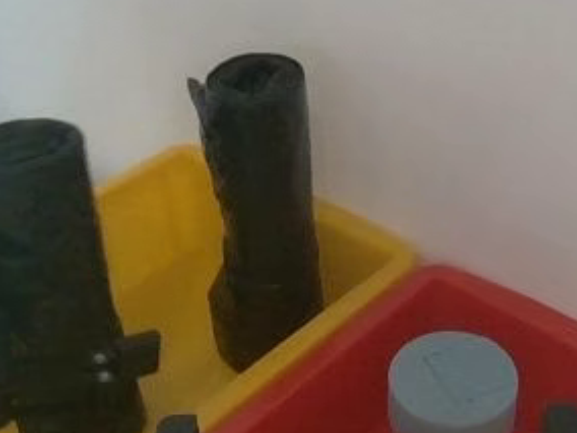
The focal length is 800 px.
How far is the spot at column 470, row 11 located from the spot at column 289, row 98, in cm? Approximately 7.9cm
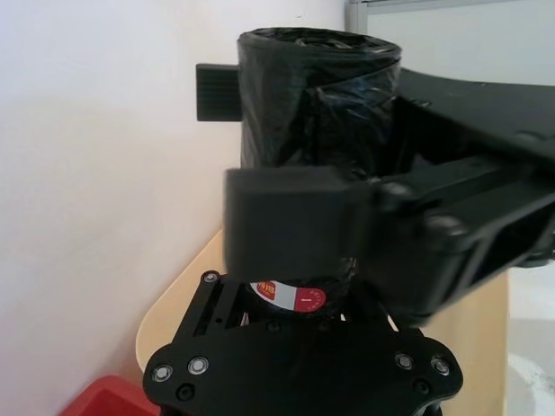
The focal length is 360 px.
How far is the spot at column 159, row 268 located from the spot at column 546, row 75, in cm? Approximately 87.5cm
